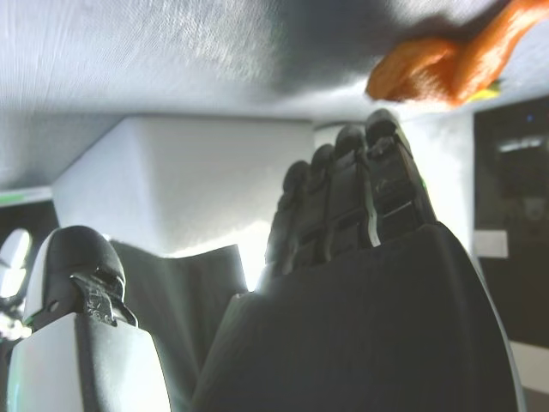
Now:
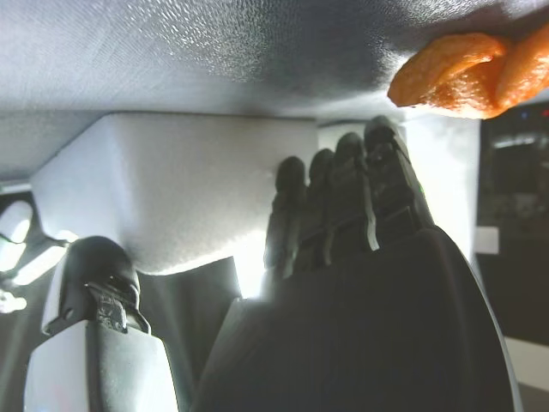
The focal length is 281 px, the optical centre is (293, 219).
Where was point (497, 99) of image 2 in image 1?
[455, 90]
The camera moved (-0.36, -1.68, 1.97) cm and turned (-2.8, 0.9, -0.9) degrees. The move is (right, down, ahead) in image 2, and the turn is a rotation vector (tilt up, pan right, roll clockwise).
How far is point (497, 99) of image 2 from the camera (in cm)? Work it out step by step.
In image 1: (455, 90)
Lens distortion: small
Corrected for the turn = (455, 90) rotated by (2.8, -0.9, 0.9) degrees = (455, 77)
Shift in x = 455 − 497 = -42 px
Pixels from centre = 455 − 293 = 162 px
Depth = (focal length × move right − pixels from centre × move ahead) ÷ shift = (281 × (-0.36) − 162 × 1.97) ÷ (-42) = (-101.16 − 319.14) ÷ (-42) = -420.3 ÷ (-42) = 10.0 cm
